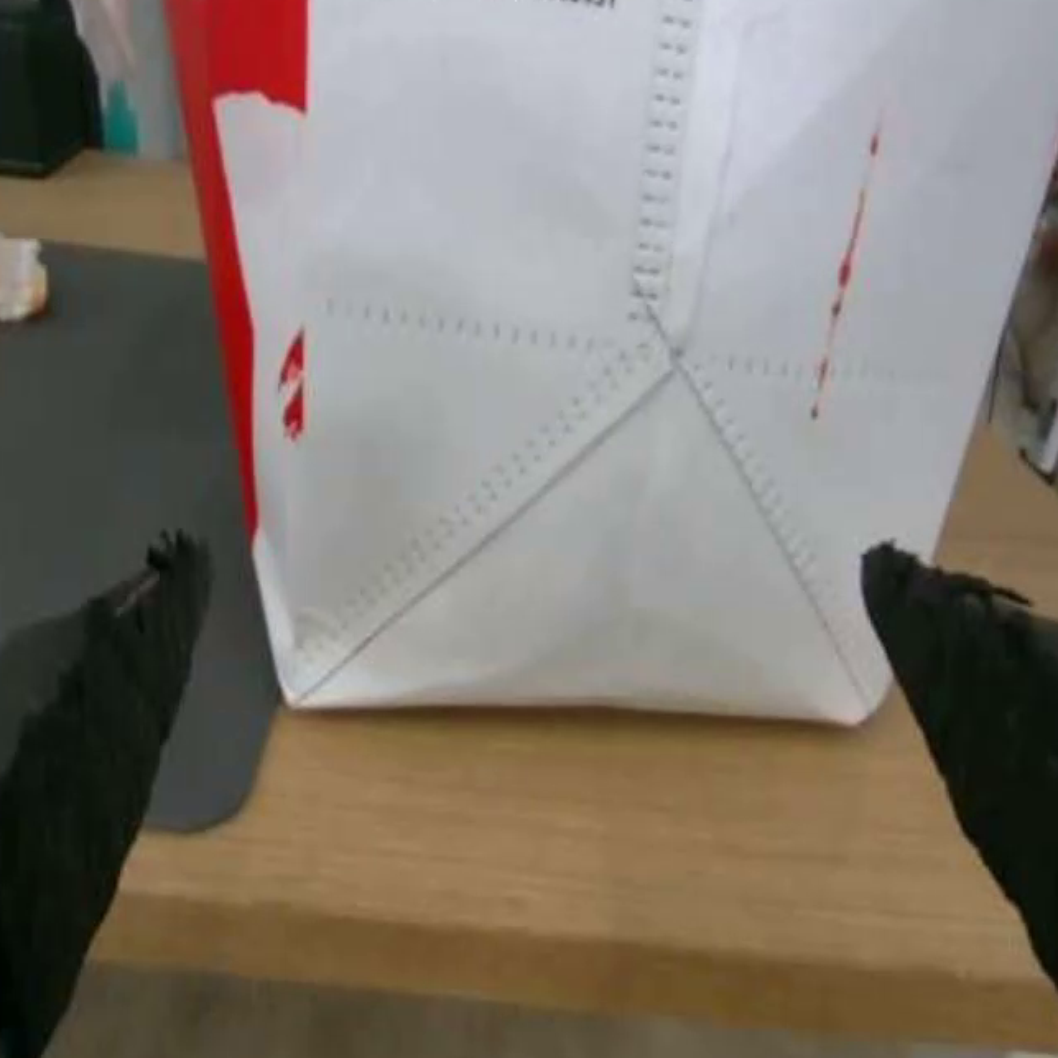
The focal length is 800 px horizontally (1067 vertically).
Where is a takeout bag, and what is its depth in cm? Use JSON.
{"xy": [616, 277], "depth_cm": 21.3}
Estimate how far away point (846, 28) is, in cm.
19.5
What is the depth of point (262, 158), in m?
0.214
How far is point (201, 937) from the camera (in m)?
0.219
